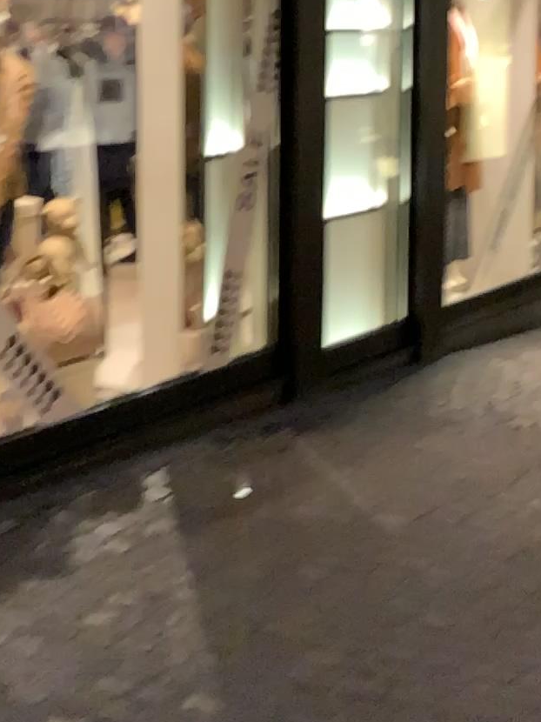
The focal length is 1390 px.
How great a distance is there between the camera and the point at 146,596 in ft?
12.4

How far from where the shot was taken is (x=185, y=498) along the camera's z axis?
4544mm

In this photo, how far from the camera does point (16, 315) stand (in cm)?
462

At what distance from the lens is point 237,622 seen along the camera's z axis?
363cm

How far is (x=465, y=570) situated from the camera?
4016 millimetres

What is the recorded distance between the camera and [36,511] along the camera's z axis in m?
4.38
